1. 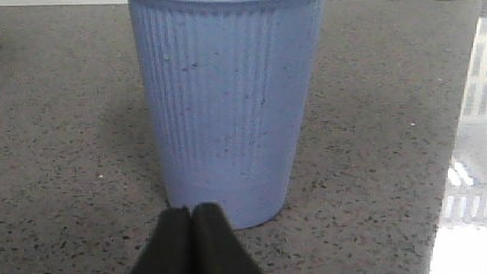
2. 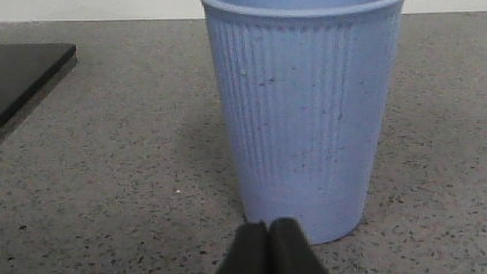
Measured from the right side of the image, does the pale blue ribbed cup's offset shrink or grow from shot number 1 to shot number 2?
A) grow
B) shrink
B
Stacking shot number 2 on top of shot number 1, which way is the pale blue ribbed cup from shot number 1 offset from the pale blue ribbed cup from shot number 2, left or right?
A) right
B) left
B
